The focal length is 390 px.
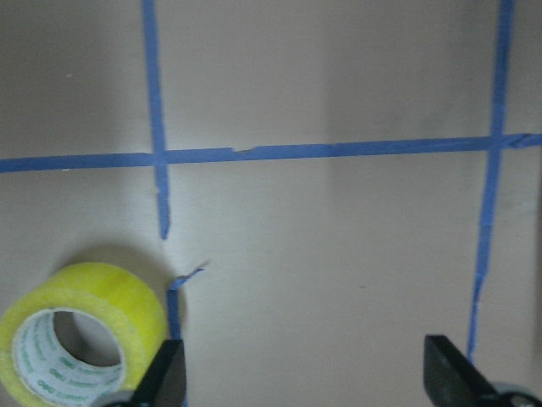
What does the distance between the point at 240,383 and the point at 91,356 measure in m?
0.13

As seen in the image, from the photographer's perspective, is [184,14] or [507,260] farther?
[507,260]

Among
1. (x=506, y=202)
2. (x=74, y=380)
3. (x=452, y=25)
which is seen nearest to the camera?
(x=452, y=25)

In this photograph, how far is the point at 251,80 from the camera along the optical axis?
0.900 feet

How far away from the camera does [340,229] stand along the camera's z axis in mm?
298

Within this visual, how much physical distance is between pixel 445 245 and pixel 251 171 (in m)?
0.16

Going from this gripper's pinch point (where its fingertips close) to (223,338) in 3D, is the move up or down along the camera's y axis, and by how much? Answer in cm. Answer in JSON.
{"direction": "down", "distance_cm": 5.2}

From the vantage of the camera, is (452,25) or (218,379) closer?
(452,25)

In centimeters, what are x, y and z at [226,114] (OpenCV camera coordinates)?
(-3.2, -6.5, 28.0)

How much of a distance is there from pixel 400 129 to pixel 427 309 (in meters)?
0.14

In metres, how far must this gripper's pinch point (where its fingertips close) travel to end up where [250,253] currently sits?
0.15

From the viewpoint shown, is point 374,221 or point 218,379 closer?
point 374,221

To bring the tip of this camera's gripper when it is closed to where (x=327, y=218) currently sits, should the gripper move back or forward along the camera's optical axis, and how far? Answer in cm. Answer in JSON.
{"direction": "forward", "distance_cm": 13.6}

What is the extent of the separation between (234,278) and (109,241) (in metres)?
0.10

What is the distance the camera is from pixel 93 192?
11.64 inches

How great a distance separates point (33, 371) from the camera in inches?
11.48

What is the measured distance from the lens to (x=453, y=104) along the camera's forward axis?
0.28 meters

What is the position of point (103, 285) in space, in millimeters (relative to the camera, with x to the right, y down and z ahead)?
(-120, 57, 280)

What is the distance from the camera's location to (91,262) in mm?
307

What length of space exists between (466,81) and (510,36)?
1.57 inches

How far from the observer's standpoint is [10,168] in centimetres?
29.3

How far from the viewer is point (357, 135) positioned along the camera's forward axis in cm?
28.1

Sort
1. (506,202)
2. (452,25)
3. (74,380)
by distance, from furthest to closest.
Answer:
(74,380) → (506,202) → (452,25)

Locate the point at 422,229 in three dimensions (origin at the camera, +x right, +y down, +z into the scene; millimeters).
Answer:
(113, 19, 296)

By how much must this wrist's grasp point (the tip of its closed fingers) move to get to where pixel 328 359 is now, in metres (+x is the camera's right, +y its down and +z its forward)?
(0.034, 0.069, 0.163)

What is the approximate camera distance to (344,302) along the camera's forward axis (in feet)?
1.02

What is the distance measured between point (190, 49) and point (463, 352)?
31.5 cm
